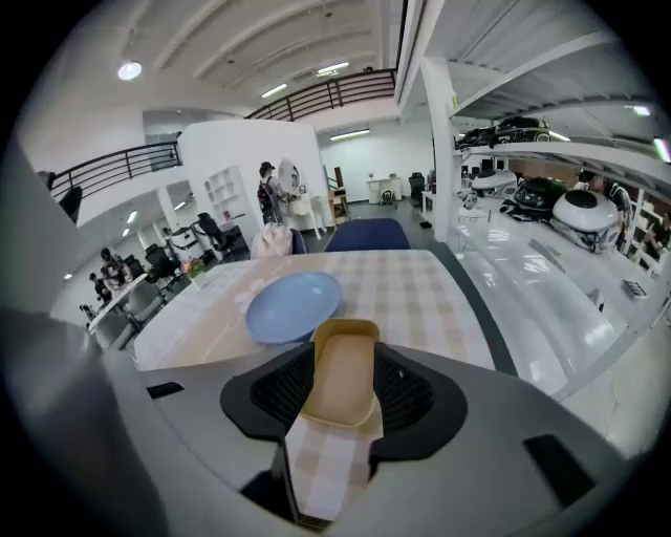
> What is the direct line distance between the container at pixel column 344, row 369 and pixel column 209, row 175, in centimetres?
480cm.
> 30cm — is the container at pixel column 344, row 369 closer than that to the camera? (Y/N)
Y.
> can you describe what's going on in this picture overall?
a black gripper is holding a yellowish tray over a table with a beige and white checkered cloth, and there's a blue plate just beyond it. behind the table is a big white room with office chairs, desks, a few people and a railed upper level. on the right, some shiny black and white vehicle-like things sit on a white surface.
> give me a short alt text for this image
fisheye view of a gripper holding a yellow tray near a blue plate on a checkered tablecloth.
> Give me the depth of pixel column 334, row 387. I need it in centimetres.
20cm.
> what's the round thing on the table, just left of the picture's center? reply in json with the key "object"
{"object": "blue plate"}
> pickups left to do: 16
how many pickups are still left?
16 pickups
